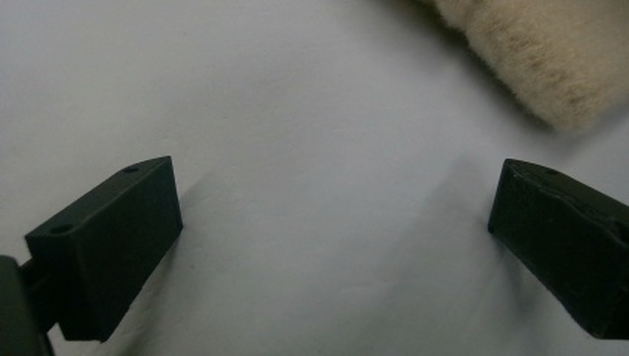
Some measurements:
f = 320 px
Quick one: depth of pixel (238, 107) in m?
Roughly 0.114m.
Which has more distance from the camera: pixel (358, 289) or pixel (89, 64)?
Pixel (89, 64).
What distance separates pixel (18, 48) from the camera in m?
Roughly 0.122m.
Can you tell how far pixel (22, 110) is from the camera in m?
Roughly 0.111m.
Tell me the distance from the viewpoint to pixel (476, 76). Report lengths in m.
Roughly 0.123m.
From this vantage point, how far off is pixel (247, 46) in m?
Roughly 0.126m.
